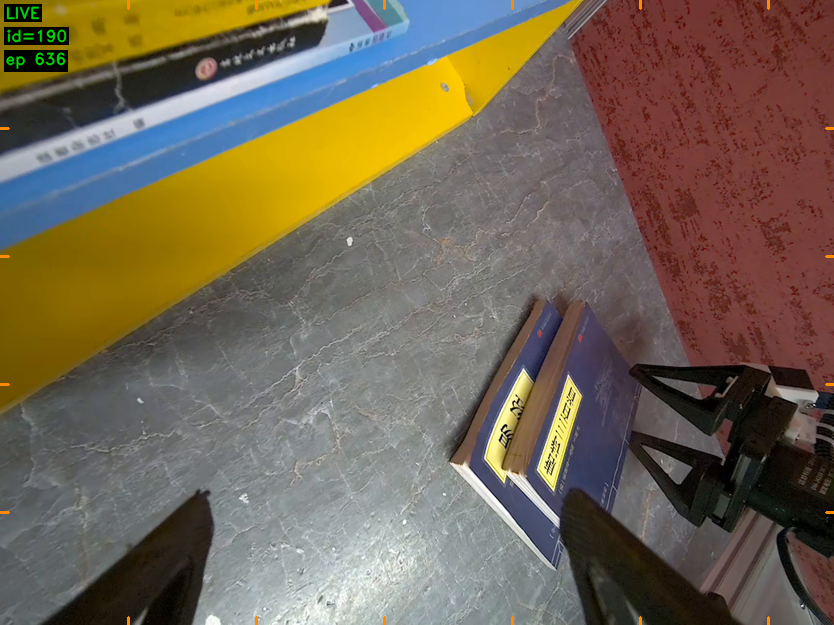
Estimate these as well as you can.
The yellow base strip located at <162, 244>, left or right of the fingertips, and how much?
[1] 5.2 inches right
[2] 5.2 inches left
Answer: [2]
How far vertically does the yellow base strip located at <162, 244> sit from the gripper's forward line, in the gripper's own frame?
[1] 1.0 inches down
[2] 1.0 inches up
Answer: [2]
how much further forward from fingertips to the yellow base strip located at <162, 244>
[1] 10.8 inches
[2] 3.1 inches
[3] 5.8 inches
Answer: [3]
